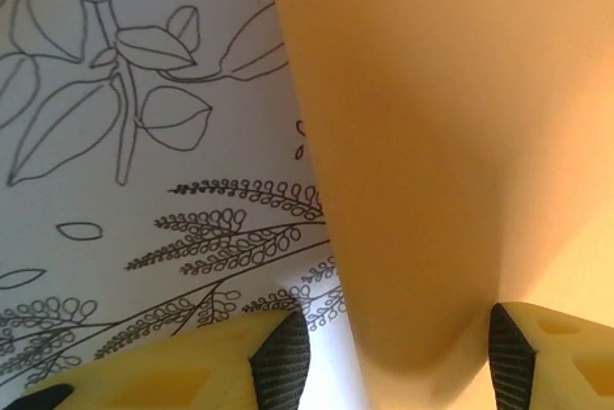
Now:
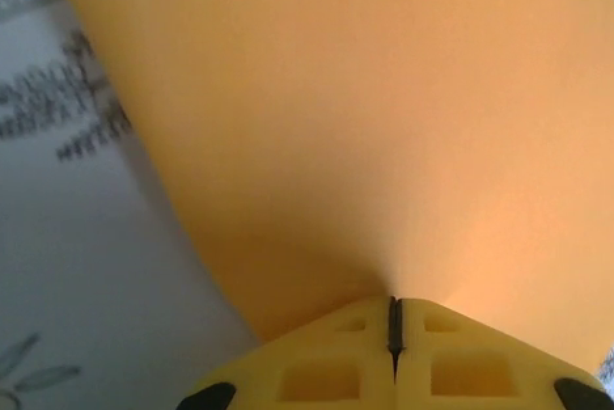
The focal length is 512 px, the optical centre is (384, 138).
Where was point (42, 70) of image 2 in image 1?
[286, 289]
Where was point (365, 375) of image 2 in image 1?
on the gripper
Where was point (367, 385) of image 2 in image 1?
on the gripper
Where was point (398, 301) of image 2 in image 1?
on the gripper
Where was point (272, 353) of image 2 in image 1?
on the gripper
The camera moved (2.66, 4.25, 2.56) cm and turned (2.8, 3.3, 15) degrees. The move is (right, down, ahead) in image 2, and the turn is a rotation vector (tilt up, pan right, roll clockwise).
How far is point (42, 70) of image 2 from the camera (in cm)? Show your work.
Same point in image 1: (286, 289)
Lens distortion: small
Corrected for the turn = (286, 289) rotated by (-2.8, -3.3, -15) degrees = (301, 343)
Shift in y = 343 - 70 = 273 px
Pixels from centre = 343 - 138 = 205 px
Depth = (focal length * move down - pixels from centre * move ahead) / shift = (512 * 4.25 - 205 * 2.56) / 273 = (2176 - 524.8) / 273 = 1651.2 / 273 = 6.0 cm
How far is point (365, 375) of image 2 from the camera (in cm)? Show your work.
Same point in image 1: it moves with the camera, so can't triangulate
Depth: about 6.6 cm
